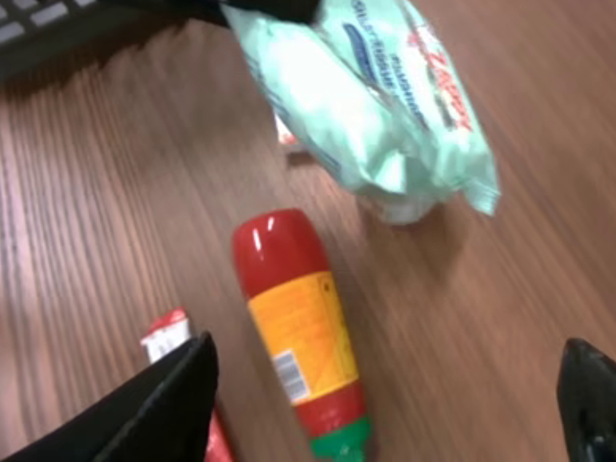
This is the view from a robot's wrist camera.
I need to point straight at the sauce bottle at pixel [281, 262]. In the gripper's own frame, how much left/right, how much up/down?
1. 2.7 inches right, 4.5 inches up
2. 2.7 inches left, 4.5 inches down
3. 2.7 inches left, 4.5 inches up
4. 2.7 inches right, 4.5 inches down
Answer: 2
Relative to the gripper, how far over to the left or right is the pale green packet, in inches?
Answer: 0.4 inches left
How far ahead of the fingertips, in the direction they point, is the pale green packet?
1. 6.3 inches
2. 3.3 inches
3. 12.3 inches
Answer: 2
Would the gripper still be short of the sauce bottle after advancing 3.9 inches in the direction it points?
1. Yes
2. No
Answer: 1
